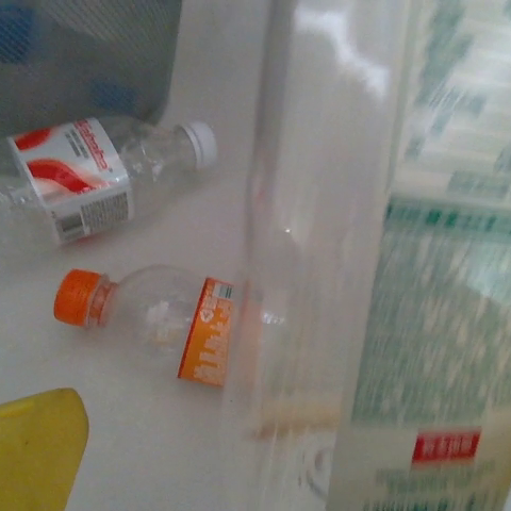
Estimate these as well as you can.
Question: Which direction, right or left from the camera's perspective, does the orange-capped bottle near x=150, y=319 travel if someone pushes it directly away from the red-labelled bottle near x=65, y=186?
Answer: right

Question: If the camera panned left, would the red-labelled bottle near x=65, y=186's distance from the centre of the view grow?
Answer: no

